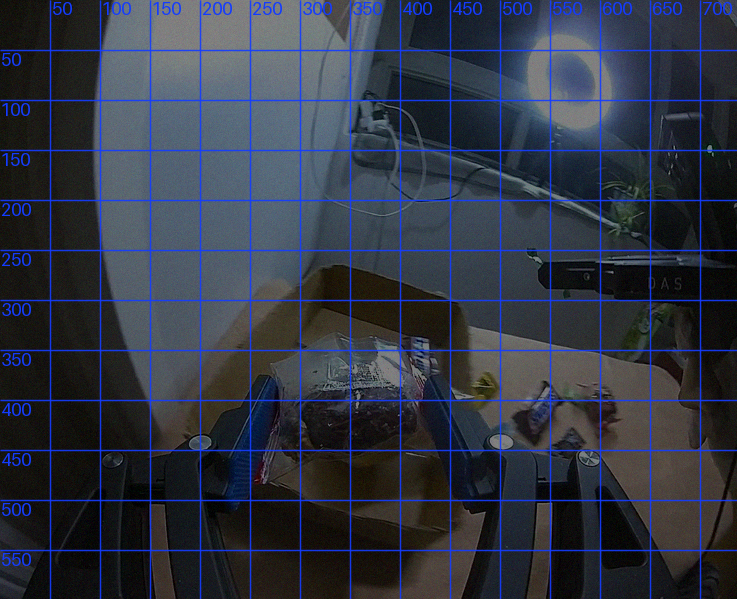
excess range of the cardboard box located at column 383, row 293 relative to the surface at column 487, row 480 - 29 centimeters
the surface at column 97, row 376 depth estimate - 17 centimeters
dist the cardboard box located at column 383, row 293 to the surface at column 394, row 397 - 26 centimeters
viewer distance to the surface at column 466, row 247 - 78 centimeters
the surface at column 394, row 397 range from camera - 10 centimeters
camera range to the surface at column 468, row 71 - 112 centimeters
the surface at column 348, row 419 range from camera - 10 centimeters
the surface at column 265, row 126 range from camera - 28 centimeters
